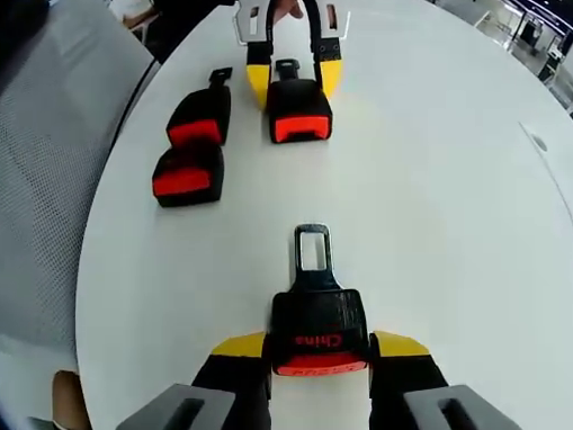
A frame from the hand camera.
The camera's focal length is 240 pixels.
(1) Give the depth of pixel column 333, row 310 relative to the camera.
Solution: 114 millimeters from the camera.
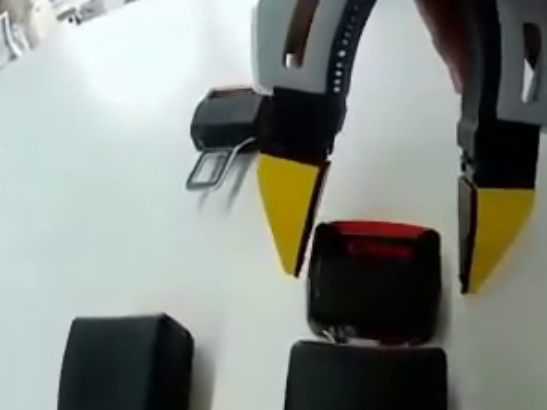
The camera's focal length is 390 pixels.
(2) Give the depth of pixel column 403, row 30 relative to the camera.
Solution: 312 millimeters from the camera.
